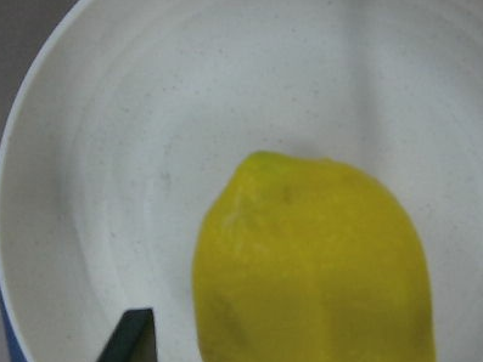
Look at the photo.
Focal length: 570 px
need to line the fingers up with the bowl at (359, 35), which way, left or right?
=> right
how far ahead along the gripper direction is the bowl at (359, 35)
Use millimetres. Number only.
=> 29
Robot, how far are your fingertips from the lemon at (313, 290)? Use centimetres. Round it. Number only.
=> 3
